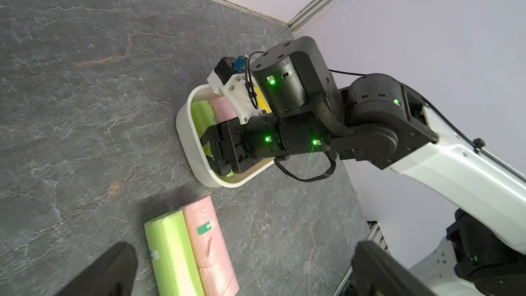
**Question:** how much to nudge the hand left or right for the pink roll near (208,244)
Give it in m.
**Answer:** Best guess: 0.043 m left.

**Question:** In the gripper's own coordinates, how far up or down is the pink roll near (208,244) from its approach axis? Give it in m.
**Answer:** Go 0.197 m down.

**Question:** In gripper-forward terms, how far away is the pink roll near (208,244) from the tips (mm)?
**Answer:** The pink roll near (208,244) is 152 mm ahead.

